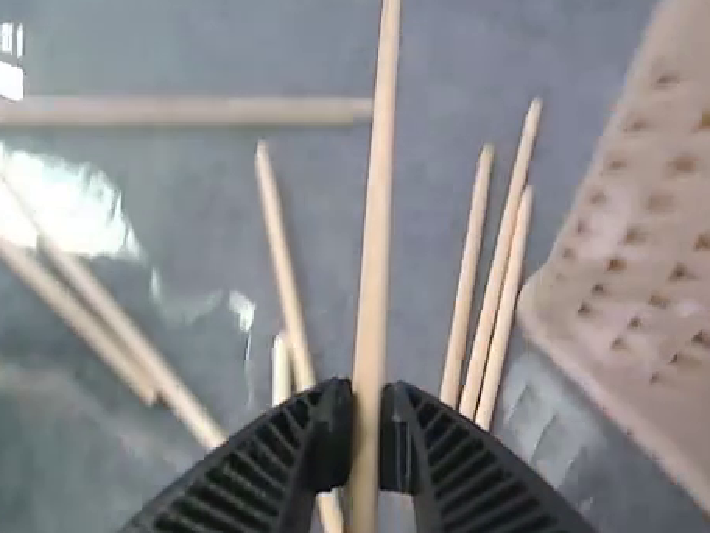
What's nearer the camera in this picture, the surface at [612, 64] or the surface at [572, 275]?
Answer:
The surface at [572, 275].
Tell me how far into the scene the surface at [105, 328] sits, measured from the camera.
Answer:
Approximately 25.2 cm.
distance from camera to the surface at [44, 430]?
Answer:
Approximately 23.6 cm.
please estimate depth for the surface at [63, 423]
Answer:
Approximately 23.7 cm.
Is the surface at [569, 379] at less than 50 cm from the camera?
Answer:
Yes.
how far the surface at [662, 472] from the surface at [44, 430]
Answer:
Approximately 20.6 cm.
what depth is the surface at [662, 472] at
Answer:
Approximately 23.6 cm.
